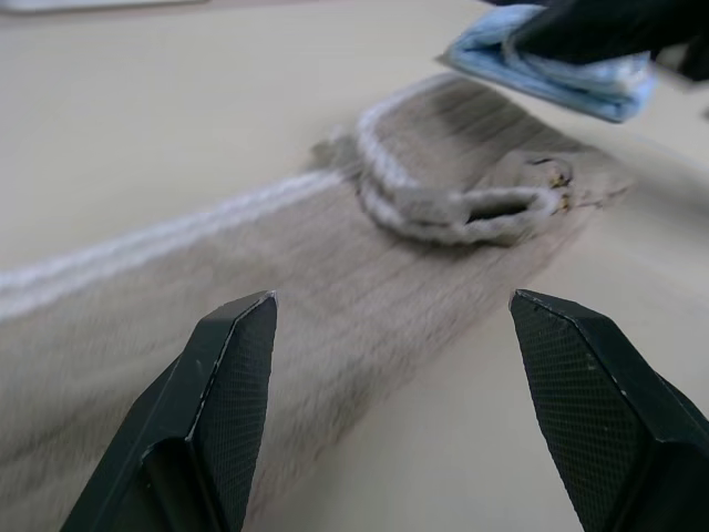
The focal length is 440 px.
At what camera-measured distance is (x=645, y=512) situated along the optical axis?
6.1 centimetres

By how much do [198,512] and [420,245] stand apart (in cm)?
14.7

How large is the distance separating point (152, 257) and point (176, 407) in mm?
119

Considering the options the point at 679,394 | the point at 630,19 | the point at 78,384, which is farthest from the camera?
the point at 630,19

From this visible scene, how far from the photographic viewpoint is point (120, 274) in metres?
0.158

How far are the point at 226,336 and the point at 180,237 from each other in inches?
4.57

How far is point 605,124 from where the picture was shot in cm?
35.3

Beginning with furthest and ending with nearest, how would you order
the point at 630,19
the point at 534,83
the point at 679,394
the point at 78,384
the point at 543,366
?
1. the point at 534,83
2. the point at 630,19
3. the point at 78,384
4. the point at 543,366
5. the point at 679,394

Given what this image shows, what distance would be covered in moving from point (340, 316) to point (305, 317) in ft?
0.042

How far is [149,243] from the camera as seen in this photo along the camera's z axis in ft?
0.561

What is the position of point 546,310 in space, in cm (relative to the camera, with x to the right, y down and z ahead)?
(3.9, 0.9, 8.8)

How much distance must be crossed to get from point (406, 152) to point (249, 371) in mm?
161

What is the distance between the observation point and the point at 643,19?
176 millimetres

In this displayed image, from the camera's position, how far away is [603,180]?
0.209 metres

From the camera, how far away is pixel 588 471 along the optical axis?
0.234 ft

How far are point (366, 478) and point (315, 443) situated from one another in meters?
0.017

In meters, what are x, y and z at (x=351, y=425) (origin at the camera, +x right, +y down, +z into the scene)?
(-0.001, 0.048, 0.132)

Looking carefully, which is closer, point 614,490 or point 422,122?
point 614,490

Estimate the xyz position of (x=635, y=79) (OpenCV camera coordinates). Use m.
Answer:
(0.232, -0.155, 0.355)

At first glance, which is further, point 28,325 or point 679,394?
point 28,325

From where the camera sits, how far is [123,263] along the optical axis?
16.2 centimetres

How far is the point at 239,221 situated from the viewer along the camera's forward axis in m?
0.189
